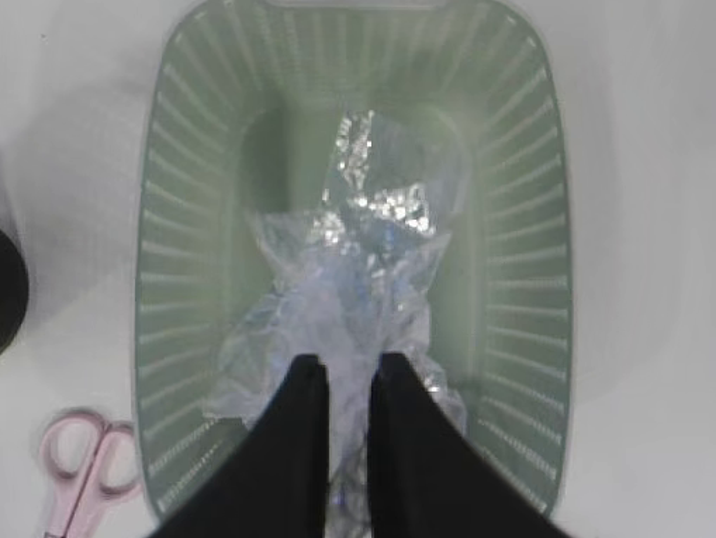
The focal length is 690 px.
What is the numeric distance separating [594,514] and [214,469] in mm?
178

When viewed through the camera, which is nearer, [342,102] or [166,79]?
[166,79]

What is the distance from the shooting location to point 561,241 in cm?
25.4

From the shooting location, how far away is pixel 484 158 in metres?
0.32

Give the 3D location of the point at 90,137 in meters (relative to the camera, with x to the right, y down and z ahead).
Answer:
(-0.131, -0.065, 0.336)

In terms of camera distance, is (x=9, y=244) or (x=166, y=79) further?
(x=9, y=244)

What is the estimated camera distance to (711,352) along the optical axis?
1.107 feet

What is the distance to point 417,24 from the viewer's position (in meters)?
0.27

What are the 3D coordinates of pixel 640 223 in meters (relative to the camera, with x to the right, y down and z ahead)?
(0.138, -0.023, 0.339)

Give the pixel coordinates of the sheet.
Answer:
(349, 285)

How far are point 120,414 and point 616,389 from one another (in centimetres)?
23.6

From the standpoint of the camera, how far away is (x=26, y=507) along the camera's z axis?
32.8 cm

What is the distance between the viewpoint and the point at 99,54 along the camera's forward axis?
0.34 meters

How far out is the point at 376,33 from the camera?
0.28 metres

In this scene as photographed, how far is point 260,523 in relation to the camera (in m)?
0.07

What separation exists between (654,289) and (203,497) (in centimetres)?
30.6

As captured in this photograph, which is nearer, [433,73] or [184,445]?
[184,445]

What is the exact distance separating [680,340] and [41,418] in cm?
30.6
